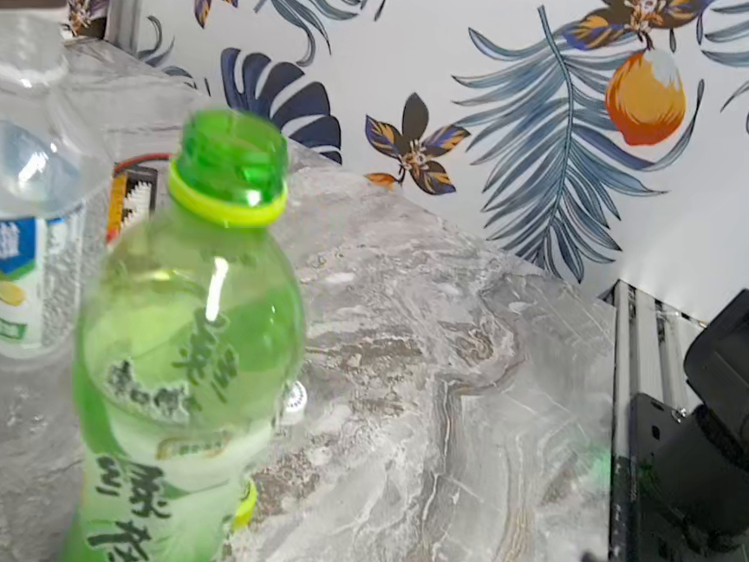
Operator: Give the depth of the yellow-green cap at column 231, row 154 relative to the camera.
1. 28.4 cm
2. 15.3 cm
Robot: 2
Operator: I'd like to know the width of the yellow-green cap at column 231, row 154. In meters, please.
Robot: 0.031 m
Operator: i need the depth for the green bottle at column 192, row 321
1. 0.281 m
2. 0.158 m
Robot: 2
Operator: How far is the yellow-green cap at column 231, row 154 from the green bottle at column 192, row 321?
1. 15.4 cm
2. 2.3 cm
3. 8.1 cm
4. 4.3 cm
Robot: 4
